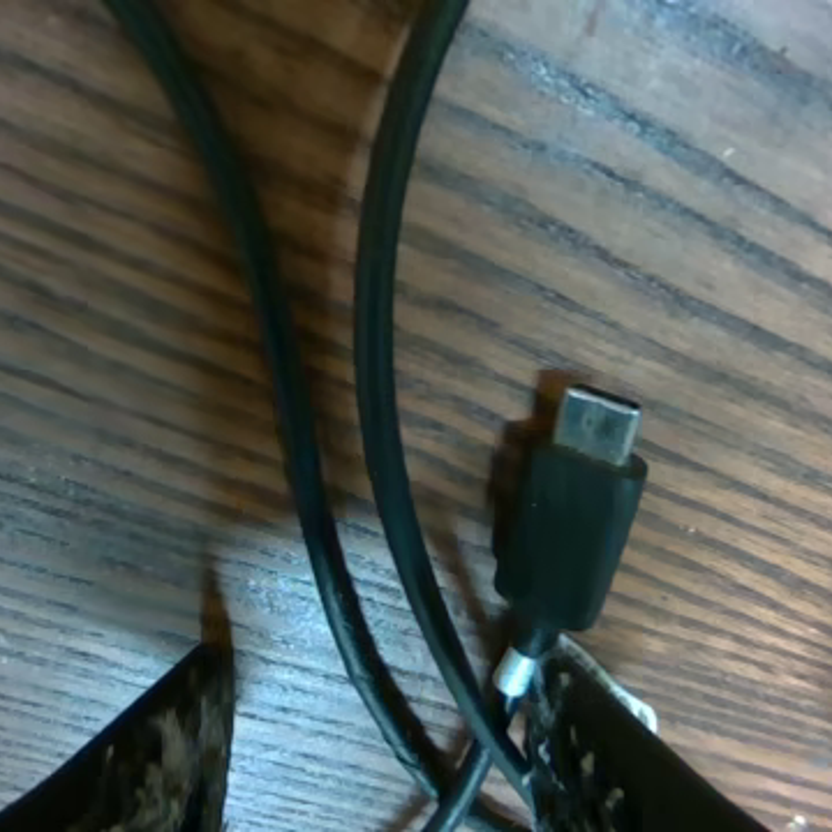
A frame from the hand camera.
Q1. Find the gripper displacement, left-right and up-down in the camera view, that aligns it with the black plug located at (569, 521).
A1. right by 21 millimeters, up by 25 millimeters

